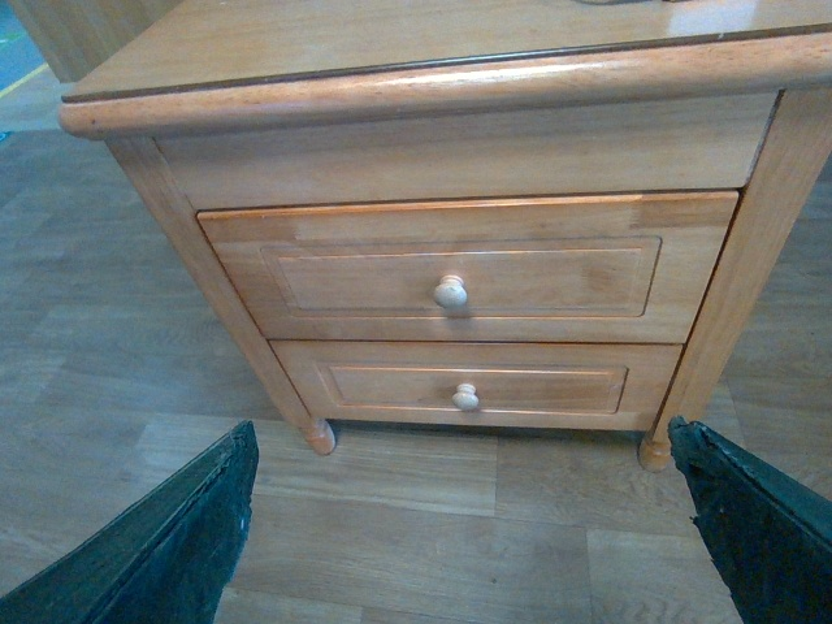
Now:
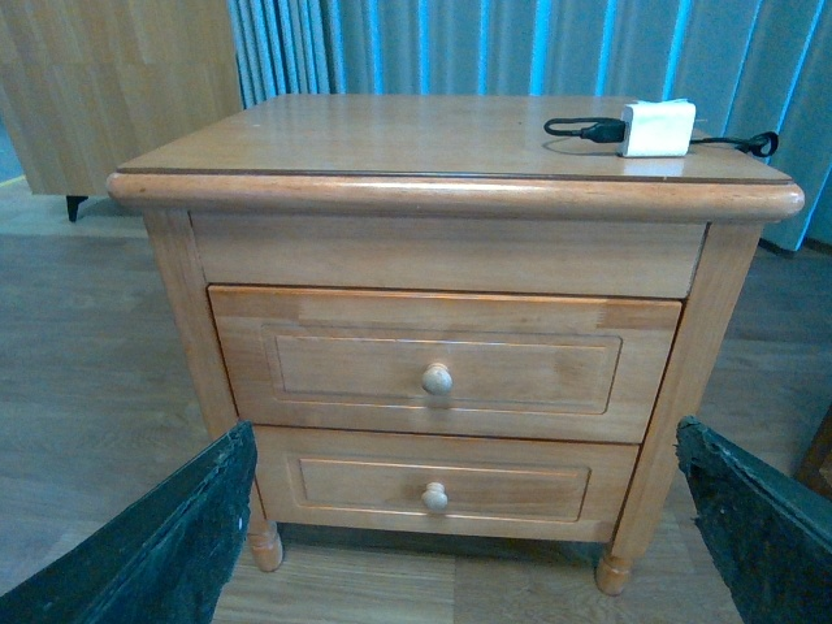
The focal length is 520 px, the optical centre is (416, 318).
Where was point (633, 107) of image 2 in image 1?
out of view
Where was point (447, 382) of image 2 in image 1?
[462, 296]
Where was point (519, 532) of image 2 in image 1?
[556, 423]
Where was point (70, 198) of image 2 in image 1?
hidden
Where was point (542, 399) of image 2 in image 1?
[571, 305]
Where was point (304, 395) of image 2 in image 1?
[320, 312]
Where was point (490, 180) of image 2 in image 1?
[484, 64]
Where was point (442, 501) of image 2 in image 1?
[473, 401]
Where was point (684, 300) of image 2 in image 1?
[742, 190]
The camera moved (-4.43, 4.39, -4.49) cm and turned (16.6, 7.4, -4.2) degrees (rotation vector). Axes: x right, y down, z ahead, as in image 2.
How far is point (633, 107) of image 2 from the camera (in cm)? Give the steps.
Same point in image 1: out of view, so can't triangulate
Depth ≈ 36.5 cm
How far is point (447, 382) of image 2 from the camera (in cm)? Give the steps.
Same point in image 1: (462, 296)
Lens distortion: small
With the camera's turn undone = (462, 296) rotated by (-16.6, -7.4, 4.2) degrees = (391, 450)
Disparity in y = 450 - 382 = 68 px
Pixels from centre = 450 - 318 = 132 px
Depth = (focal length · move down - pixels from centre · move ahead) / disparity = (520 · 4.39 - 132 · (-4.49)) / 68 = (2282.8 - (-592.68)) / 68 = 2875.48 / 68 = 42.3 cm
